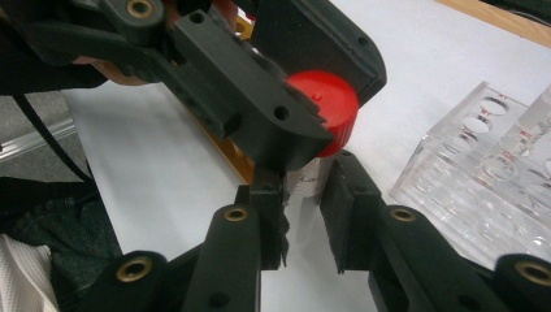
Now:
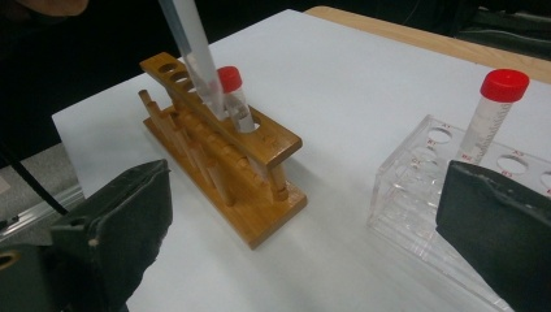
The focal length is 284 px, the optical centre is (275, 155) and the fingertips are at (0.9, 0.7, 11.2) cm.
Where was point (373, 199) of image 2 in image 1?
[409, 166]
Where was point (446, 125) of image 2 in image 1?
[502, 96]
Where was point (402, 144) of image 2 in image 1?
[454, 110]
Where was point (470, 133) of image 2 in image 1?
[534, 109]
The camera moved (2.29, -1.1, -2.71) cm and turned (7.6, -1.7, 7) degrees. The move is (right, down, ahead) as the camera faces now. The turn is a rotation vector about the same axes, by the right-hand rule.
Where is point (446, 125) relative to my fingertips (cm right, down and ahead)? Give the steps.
Same point in image 1: (502, 96)
Lens distortion: small
Corrected for the turn = (502, 96) rotated by (-7.6, 1.7, -7) degrees = (504, 106)
Parallax in x = 504 - 446 = 58 px
Pixels from centre = 504 - 275 = 229 px
Depth = (focal length × move right - pixels from centre × move ahead) / parallax = (284 × 2.29 - 229 × (-2.71)) / 58 = (650.36 - (-620.59)) / 58 = 1270.95 / 58 = 21.9 cm
Right of the camera = (x - centre x) × depth / focal length = (446 - 275) × 21.9 / 284 = 13.2 cm
Down from the camera = (y - centre y) × depth / focal length = (125 - 155) × 21.9 / 284 = -2.3 cm
From the fingertips = (right, down, depth) - fingertips = (13.2, -2.3, 21.9) - (0.9, 0.7, 11.2) = (12.3, -3.0, 10.7) cm
Would the fingertips close on that exact spot? no
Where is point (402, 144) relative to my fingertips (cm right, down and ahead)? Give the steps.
Same point in image 1: (454, 110)
Lens distortion: small
Corrected for the turn = (454, 110) rotated by (-7.6, 1.7, -7) degrees = (458, 126)
Parallax in x = 458 - 402 = 56 px
Pixels from centre = 458 - 275 = 183 px
Depth = (focal length × move right - pixels from centre × move ahead) / parallax = (284 × 2.29 - 183 × (-2.71)) / 56 = (650.36 - (-495.93)) / 56 = 1146.29 / 56 = 20.5 cm
Right of the camera = (x - centre x) × depth / focal length = (402 - 275) × 20.5 / 284 = 9.2 cm
Down from the camera = (y - centre y) × depth / focal length = (144 - 155) × 20.5 / 284 = -0.8 cm
From the fingertips = (right, down, depth) - fingertips = (9.2, -0.8, 20.5) - (0.9, 0.7, 11.2) = (8.3, -1.5, 9.3) cm
Would the fingertips close on that exact spot? no
